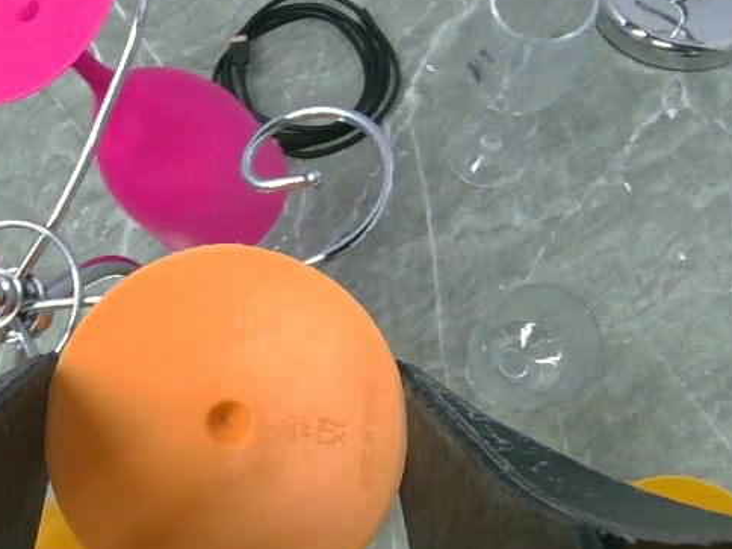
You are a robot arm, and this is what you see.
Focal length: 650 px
Depth reading at pixel x=424, y=266 (cm)? Use a full sentence. -> In this image, the depth of pixel x=424, y=266 is roughly 53 cm.
Could you estimate how far pixel x=210, y=279 is from the camera (cm)? Use a full sentence. -> In camera coordinates, pixel x=210, y=279 has a depth of 13 cm.
How far away from the viewer does pixel x=135, y=330 sit (cm)? Use a full sentence. -> The image puts pixel x=135, y=330 at a depth of 13 cm.
Pixel x=623, y=224 is less than 32 cm from camera, true? -> no
Estimate the camera's range to pixel x=649, y=68. Give it in cm. Use a full sentence. -> The distance from the camera to pixel x=649, y=68 is 59 cm.
Looking at this photo, what's the depth of pixel x=505, y=183 (cm)? Use a full sentence. -> Pixel x=505, y=183 is at a depth of 56 cm.
Camera distance of pixel x=543, y=295 (cm)? Use a full sentence. -> Pixel x=543, y=295 has a depth from the camera of 52 cm.
